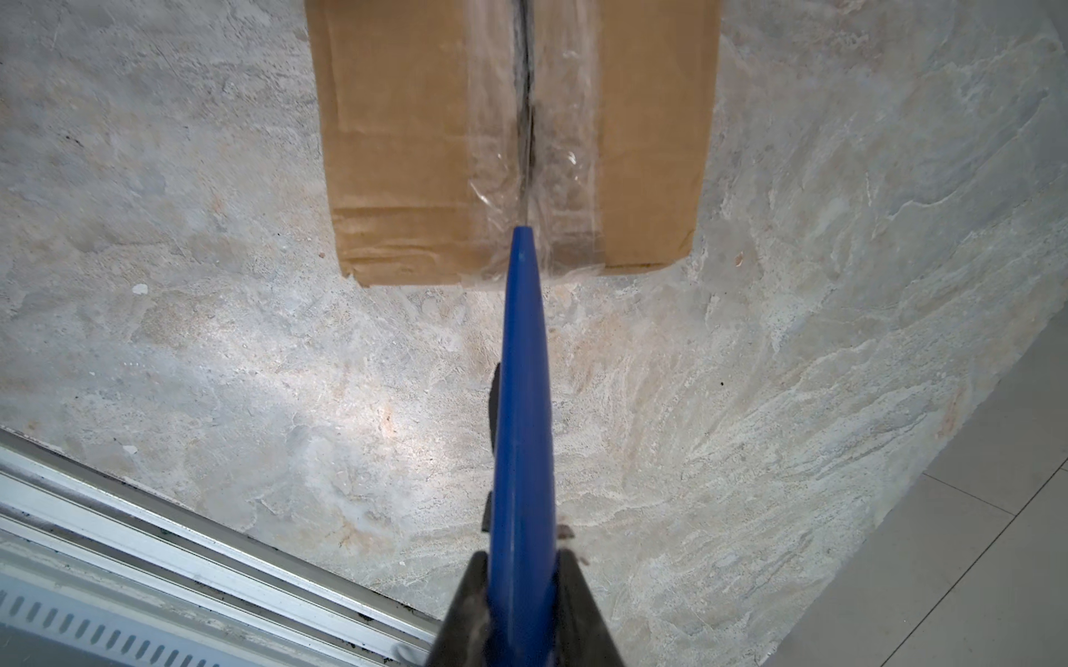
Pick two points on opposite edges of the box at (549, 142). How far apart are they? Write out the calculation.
Real size ≈ 12.7 cm
Edge pixels: (322, 142), (707, 142)
Apparent size = 707 - 322 = 385 px
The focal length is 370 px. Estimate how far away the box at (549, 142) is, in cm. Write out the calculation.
Depth = focal length * real size / apparent size = 370 * 12.7 / 385 = 12.2 cm
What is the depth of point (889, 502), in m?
0.41
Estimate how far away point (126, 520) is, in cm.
28.3
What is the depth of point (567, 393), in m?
0.32
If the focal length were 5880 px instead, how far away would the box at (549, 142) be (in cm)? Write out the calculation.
Depth = focal length * real size / apparent size = 5880 * 12.7 / 385 = 194.0 cm
